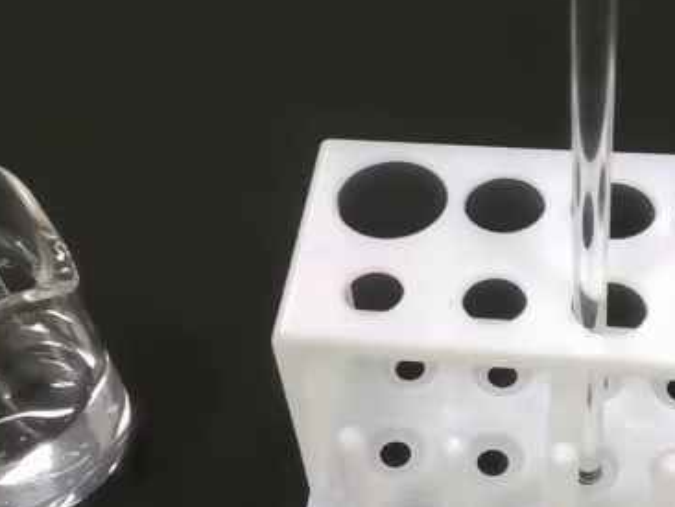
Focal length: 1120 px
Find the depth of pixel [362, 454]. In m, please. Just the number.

0.280

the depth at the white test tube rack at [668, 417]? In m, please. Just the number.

0.344

